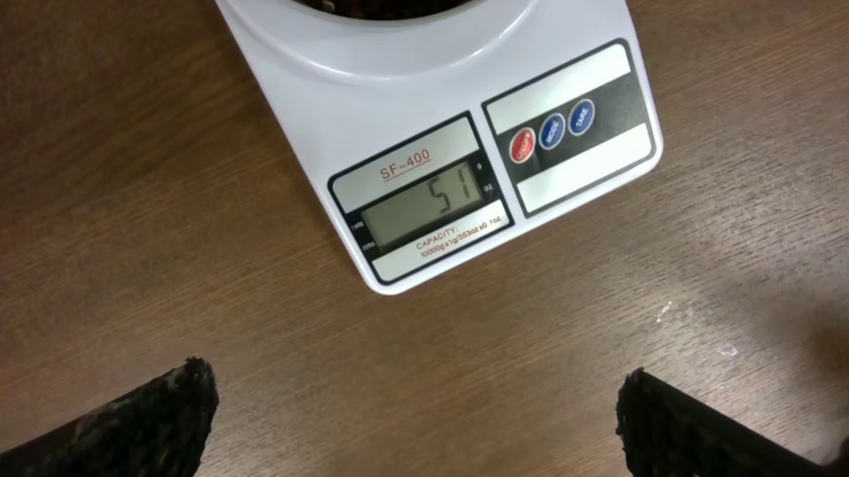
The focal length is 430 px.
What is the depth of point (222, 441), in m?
0.22
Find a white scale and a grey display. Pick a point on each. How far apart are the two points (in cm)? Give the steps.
White scale: at (467, 114), depth: about 18.1 cm
Grey display: at (443, 194), depth: about 19.0 cm
Offset across the image: about 3.4 cm
Depth offset = 19.0 - 18.1 = 0.9 cm
Total distance = sqrt(offset across the image^2 + depth offset^2) = sqrt(3.4^2 + 0.9^2) = 3.5 cm
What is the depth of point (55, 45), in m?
0.18
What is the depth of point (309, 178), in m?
0.18
